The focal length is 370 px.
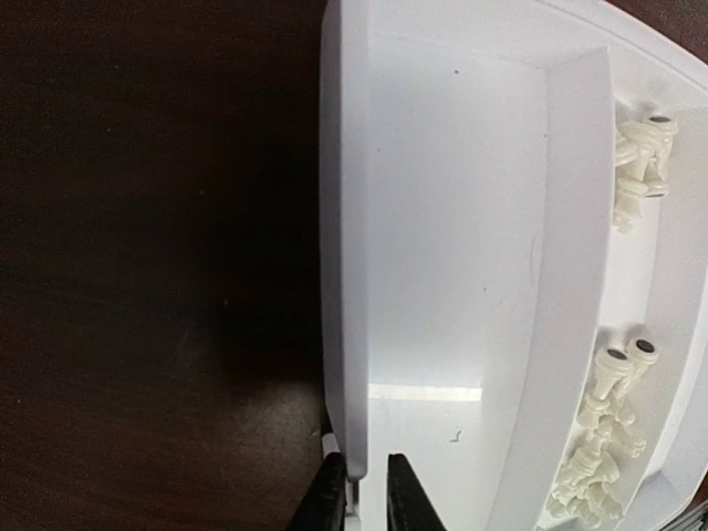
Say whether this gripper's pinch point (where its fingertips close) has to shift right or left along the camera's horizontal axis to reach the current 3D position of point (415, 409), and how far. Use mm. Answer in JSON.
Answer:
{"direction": "right", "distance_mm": 18}

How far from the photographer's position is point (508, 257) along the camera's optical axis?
124mm

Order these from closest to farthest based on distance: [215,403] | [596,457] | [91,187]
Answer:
[91,187]
[215,403]
[596,457]

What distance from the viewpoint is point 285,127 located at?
0.333 ft

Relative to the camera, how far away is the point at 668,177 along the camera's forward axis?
132 mm

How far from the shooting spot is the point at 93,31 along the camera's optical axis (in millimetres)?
79

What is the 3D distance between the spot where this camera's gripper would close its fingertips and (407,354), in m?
0.043

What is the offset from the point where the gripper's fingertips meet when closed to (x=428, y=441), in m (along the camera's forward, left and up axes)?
(0.042, -0.024, -0.012)

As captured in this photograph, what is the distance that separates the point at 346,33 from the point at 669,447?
33.4 centimetres

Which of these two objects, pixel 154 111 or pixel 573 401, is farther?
pixel 573 401

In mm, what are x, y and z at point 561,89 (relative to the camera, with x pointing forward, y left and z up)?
(107, -70, 66)

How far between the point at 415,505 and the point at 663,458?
280 mm

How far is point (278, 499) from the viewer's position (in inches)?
5.12

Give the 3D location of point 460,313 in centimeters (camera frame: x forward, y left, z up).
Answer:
(12.5, -3.3, -1.3)

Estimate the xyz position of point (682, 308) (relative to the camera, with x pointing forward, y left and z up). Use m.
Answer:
(0.132, -0.151, -0.015)

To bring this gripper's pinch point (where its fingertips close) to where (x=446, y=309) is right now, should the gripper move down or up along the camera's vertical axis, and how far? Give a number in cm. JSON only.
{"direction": "up", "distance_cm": 4.2}

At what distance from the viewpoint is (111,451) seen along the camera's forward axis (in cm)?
11.0

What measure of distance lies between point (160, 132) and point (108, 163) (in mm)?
19

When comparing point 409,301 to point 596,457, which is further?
point 596,457

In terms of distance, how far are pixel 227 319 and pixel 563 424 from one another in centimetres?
13.0

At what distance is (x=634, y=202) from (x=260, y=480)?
187 mm

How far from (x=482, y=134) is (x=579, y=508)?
0.709ft

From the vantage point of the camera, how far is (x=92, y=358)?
102 mm

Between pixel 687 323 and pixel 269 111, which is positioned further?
pixel 687 323

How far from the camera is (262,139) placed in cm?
10.1

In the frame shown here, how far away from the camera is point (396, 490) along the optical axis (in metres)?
0.073

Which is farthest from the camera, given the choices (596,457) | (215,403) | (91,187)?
(596,457)
